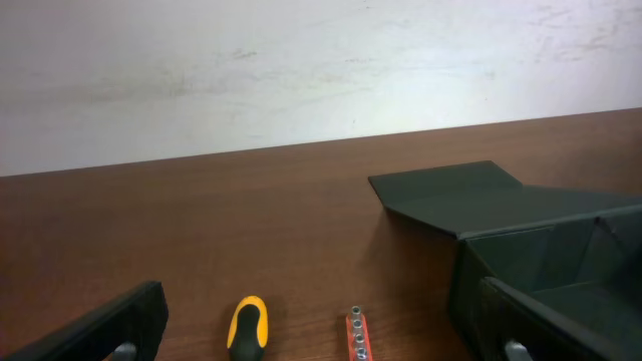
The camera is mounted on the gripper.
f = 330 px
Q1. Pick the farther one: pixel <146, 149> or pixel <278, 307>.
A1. Pixel <146, 149>.

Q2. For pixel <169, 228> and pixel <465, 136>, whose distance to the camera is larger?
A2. Pixel <465, 136>.

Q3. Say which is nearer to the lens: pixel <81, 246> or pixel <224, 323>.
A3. Pixel <224, 323>.

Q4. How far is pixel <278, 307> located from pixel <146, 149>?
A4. 43.2 cm.

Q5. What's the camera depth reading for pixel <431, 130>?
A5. 64.2 cm.

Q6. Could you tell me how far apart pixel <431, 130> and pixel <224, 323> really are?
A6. 51.8 cm.

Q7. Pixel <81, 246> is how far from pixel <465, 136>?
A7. 62.3 cm.

